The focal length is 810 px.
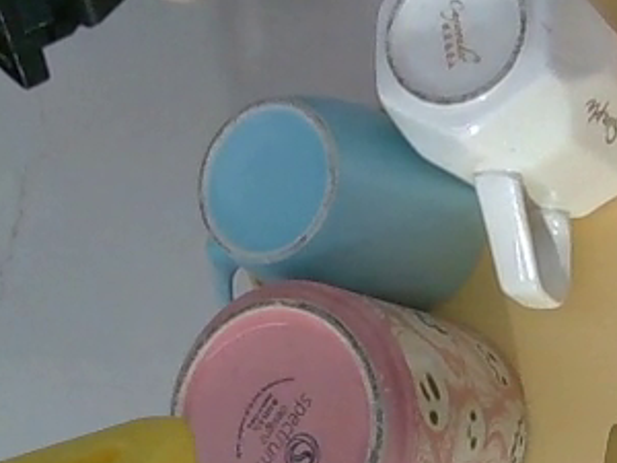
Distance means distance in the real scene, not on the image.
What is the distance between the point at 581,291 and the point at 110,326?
10.17 inches

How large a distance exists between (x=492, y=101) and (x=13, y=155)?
0.380 meters

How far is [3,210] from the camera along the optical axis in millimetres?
521

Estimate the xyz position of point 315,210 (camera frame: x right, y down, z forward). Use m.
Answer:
(0.003, -0.007, 0.265)

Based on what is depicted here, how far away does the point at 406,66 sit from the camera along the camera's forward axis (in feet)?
0.803

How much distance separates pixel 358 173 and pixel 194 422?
94 mm

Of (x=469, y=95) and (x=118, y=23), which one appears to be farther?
(x=118, y=23)

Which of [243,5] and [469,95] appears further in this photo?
[243,5]

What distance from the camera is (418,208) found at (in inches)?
11.49

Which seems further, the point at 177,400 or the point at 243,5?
the point at 243,5

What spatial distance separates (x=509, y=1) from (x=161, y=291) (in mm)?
268

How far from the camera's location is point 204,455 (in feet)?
0.835

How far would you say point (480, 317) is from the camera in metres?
0.336

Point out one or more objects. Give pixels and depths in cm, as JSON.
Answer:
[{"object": "pink mug", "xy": [352, 429], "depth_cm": 23.1}]

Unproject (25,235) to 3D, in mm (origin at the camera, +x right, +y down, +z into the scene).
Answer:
(-168, 2, 505)

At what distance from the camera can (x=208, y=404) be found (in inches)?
10.14

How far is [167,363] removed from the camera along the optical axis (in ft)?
1.407

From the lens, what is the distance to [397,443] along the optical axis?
225 mm
